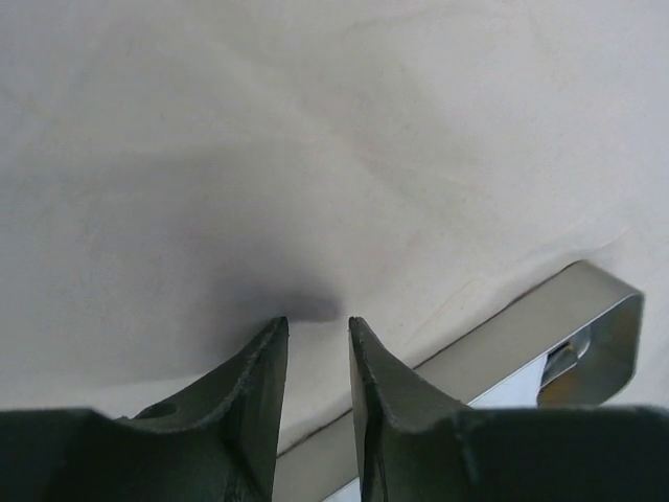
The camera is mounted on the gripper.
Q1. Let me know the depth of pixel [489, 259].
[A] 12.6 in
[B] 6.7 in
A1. B

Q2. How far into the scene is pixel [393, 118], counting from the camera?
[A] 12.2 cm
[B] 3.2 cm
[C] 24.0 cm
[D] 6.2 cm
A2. A

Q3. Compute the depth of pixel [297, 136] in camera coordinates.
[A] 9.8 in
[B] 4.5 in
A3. B

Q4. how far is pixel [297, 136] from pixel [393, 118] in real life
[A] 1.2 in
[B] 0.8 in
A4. A

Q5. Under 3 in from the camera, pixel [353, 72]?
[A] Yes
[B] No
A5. B

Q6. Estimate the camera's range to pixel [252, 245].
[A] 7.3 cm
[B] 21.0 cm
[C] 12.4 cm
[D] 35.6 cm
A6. C

